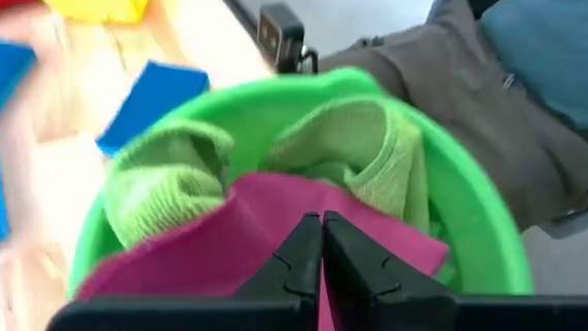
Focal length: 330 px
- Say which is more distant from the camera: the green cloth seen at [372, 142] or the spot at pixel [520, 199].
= spot at pixel [520, 199]
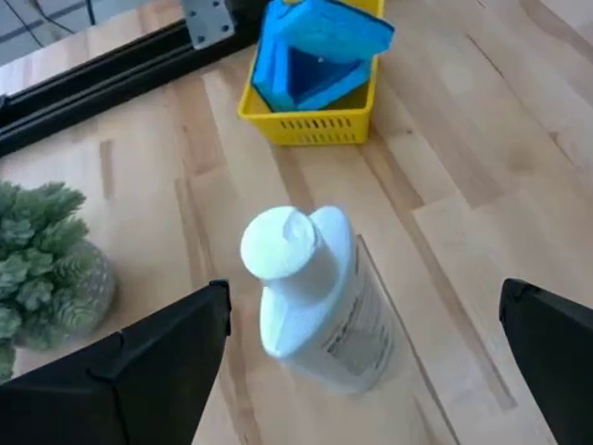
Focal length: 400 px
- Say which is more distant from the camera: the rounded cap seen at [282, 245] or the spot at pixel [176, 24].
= spot at pixel [176, 24]
